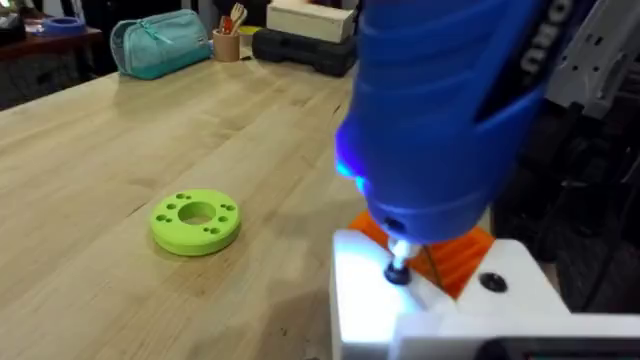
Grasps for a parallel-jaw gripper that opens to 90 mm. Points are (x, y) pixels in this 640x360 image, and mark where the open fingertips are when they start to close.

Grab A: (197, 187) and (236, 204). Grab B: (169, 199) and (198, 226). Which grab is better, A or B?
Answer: B

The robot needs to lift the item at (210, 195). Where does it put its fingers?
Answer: [[147, 262], [202, 222]]

